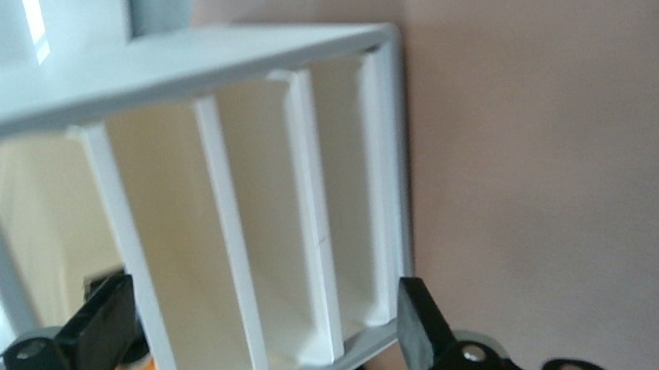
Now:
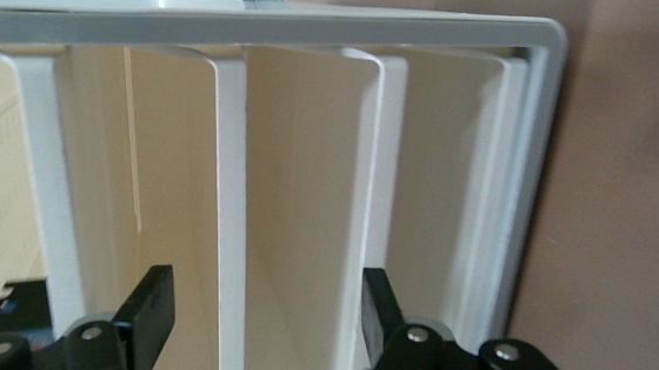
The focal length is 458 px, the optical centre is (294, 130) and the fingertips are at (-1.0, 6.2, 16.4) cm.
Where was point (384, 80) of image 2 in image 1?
[297, 87]
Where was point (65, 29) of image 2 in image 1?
[109, 104]
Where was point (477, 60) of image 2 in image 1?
[349, 57]
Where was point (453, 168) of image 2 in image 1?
[353, 130]
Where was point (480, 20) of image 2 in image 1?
[345, 36]
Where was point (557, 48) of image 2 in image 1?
[395, 39]
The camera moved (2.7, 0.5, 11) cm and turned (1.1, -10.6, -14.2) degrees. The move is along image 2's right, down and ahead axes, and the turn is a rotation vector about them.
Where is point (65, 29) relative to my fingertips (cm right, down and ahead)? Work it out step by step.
In image 1: (109, 104)
Lens distortion: small
Corrected for the turn = (109, 104) rotated by (-1.1, 10.6, 14.2) degrees = (211, 82)
Disparity in x = 211 - 65 = 146 px
Pixels from centre = 211 - 294 = -83 px
Depth = (focal length × move right - pixels from centre × move ahead) / disparity = (458 × 2.7 - (-83) × 11) / 146 = (1236.6 - (-913)) / 146 = 2149.6 / 146 = 14.7 cm
Right of the camera = (x - centre x) × depth / focal length = (65 - 294) × 14.7 / 458 = -7.3 cm
Down from the camera = (y - centre y) × depth / focal length = (29 - 130) × 14.7 / 458 = -3.2 cm
From the fingertips = (right, down, depth) - fingertips = (-7.3, -3.2, 14.7) - (-1.0, 6.2, 16.4) = (-6.3, -9.4, -1.7) cm
Between the fingers? no
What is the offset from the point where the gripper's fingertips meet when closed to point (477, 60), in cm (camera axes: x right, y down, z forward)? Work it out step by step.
In image 1: (349, 57)
Lens distortion: small
Corrected for the turn = (349, 57) rotated by (-1.1, 10.6, 14.2) degrees = (453, 90)
Disparity in y = 90 - 60 = 30 px
Pixels from centre = 90 - 130 = -40 px
Depth = (focal length × move down - pixels from centre × move ahead) / disparity = (458 × 0.5 - (-40) × 11) / 30 = (229 - (-440)) / 30 = 669 / 30 = 22.3 cm
Right of the camera = (x - centre x) × depth / focal length = (477 - 294) × 22.3 / 458 = 8.9 cm
Down from the camera = (y - centre y) × depth / focal length = (60 - 130) × 22.3 / 458 = -3.4 cm
From the fingertips = (right, down, depth) - fingertips = (8.9, -3.4, 22.3) - (-1.0, 6.2, 16.4) = (9.9, -9.6, 5.9) cm
Between the fingers? no
